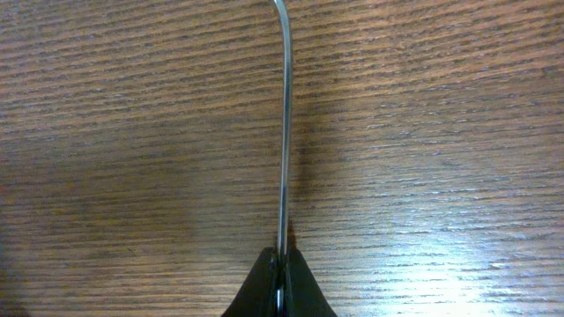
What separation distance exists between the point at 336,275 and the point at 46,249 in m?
0.11

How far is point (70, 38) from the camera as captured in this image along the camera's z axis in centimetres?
9.0

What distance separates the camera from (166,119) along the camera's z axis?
9.1cm

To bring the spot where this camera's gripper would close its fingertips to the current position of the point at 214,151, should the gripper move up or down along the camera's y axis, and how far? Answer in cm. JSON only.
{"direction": "up", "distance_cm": 3.7}

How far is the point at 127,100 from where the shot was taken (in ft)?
0.30

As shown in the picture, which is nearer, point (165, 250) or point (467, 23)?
point (467, 23)

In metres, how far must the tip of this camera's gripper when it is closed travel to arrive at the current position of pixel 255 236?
0.01

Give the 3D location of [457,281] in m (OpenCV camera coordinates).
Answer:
(0.058, 0.040, 0.091)

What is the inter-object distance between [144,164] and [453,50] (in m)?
0.10

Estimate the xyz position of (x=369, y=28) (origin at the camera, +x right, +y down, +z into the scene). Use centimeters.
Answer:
(2.5, -3.6, 8.0)

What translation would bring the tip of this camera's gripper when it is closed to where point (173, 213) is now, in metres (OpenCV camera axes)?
(-0.036, -0.016, 0.003)

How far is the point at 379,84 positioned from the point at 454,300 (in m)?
0.07

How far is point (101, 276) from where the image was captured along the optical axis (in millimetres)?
106

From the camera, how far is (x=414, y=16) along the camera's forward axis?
7.8 centimetres

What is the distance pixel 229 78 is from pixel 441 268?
90mm

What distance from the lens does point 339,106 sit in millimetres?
85

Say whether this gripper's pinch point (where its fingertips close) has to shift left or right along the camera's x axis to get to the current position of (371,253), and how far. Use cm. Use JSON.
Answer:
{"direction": "right", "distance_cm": 3.0}

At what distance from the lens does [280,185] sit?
0.300 feet

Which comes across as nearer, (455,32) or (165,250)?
(455,32)

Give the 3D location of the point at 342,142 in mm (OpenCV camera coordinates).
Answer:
(19, -5, 87)

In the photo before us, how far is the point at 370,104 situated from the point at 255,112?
3.4 centimetres

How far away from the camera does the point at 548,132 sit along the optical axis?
8.0 cm

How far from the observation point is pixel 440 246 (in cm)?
9.0

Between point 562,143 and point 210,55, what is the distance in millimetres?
105
